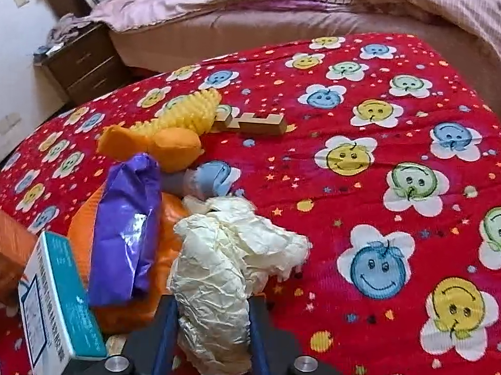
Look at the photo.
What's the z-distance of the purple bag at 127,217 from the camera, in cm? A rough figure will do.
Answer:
Roughly 14 cm.
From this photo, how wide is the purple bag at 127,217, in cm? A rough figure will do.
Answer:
That'd be about 3 cm.
